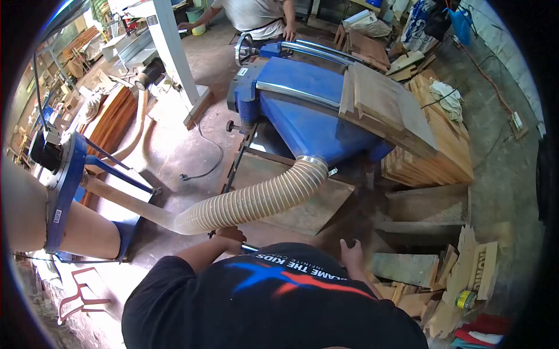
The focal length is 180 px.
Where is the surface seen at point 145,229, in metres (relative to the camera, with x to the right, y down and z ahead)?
(-1.148, 0.439, 1.235)

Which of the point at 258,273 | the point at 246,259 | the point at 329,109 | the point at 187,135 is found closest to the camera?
the point at 258,273

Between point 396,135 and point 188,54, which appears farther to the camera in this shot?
point 188,54

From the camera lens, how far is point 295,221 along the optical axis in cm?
133.1

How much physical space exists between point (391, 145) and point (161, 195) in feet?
5.787

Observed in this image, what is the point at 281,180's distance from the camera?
526 mm

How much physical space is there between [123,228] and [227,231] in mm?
1368

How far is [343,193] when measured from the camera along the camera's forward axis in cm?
104.0

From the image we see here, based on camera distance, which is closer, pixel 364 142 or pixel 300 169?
pixel 300 169

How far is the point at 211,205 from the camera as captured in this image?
53.9 cm

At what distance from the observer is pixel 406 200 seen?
1209 mm

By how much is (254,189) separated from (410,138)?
51.7cm

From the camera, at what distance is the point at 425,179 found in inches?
38.91

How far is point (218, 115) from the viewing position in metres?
1.777

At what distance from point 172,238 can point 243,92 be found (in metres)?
1.290

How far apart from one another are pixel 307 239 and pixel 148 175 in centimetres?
170.5

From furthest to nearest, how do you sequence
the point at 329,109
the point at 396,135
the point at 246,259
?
the point at 329,109
the point at 396,135
the point at 246,259

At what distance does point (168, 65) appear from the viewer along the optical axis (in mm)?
1068

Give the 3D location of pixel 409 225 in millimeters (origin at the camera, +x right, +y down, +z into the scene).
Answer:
(1113, 373, 1148)

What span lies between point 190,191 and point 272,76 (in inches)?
49.20

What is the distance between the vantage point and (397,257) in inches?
40.98

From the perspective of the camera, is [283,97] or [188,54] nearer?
[283,97]

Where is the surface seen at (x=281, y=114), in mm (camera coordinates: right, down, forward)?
(20, -223, 584)
